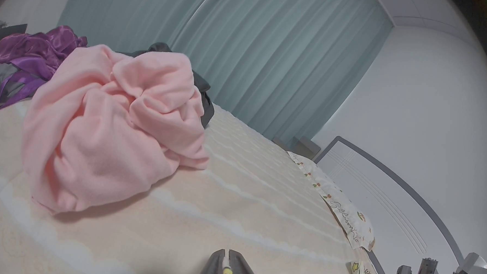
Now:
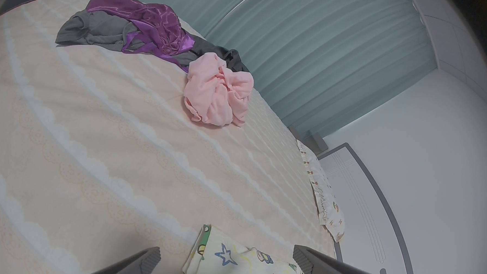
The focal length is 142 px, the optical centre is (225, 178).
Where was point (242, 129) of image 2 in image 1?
[208, 172]
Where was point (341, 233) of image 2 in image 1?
[372, 240]
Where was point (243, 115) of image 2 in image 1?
[199, 146]
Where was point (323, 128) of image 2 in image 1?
[309, 128]
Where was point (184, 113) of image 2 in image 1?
[37, 197]
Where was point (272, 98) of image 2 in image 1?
[246, 115]
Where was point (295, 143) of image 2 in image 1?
[287, 157]
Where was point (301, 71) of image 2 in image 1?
[268, 78]
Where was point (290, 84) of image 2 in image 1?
[261, 94]
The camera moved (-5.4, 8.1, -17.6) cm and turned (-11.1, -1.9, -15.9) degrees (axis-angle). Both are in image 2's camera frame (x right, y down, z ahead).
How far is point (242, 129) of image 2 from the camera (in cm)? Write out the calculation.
Same point in image 1: (208, 172)
Lens distortion: small
Without the rotation = (208, 172) rotated by (11.1, 1.9, 15.9) degrees = (218, 140)
Parallax in x = 218 - 242 = -24 px
Pixels from centre = 218 - 225 = -7 px
Depth = (focal length * move right - pixels from centre * move ahead) / parallax = (142 * (-5.4) - (-7) * (-17.6)) / (-24) = (-766.8 - 123.2) / (-24) = -890 / (-24) = 37.1 cm
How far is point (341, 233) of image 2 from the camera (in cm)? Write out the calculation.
Same point in image 1: (372, 240)
Lens distortion: too large to triangulate
Depth by eye ≈ 73.7 cm
